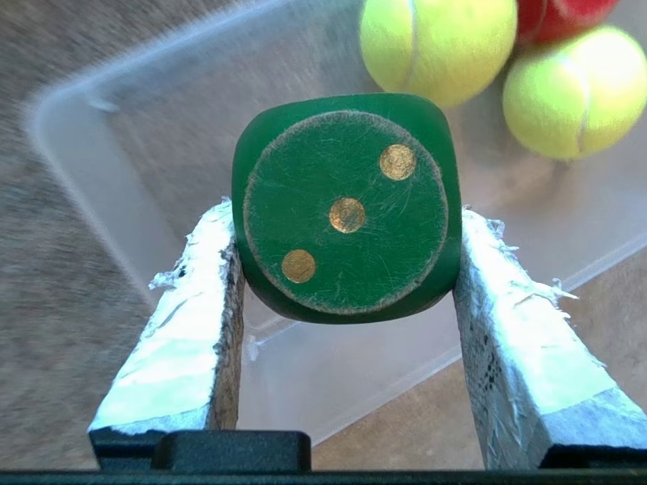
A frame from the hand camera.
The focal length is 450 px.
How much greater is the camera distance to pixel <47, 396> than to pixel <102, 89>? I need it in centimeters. 4.3 centimetres
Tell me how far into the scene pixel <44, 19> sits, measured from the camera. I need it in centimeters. 19.2 centimetres
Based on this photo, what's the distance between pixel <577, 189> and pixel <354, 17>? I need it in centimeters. 23.9 centimetres
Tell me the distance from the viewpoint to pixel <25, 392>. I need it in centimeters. 24.5 centimetres
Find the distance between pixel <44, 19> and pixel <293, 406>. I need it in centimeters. 27.4 centimetres
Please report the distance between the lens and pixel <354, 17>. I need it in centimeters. 24.1 centimetres
